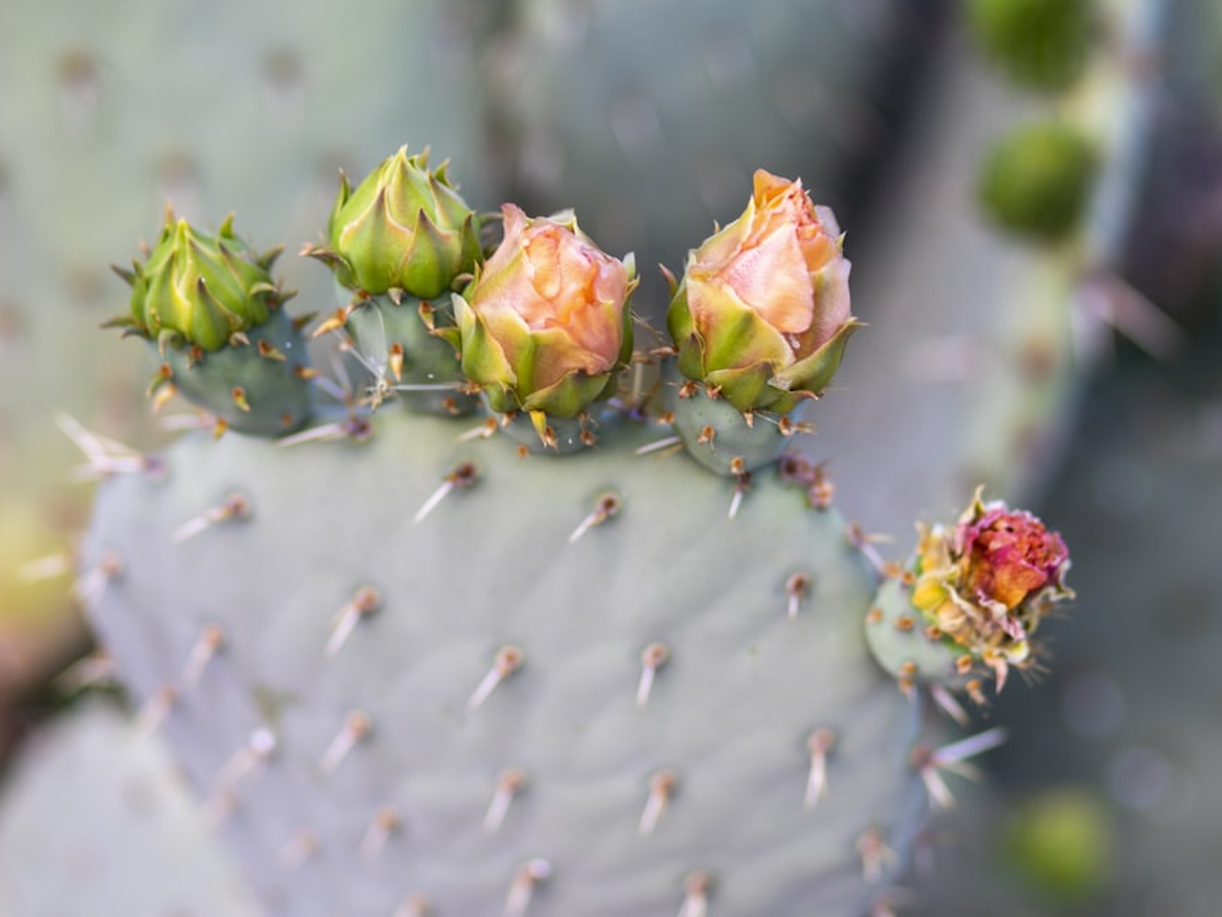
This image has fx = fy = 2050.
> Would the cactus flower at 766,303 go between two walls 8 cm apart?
yep
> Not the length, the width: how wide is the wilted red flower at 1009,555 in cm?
around 1.9 cm
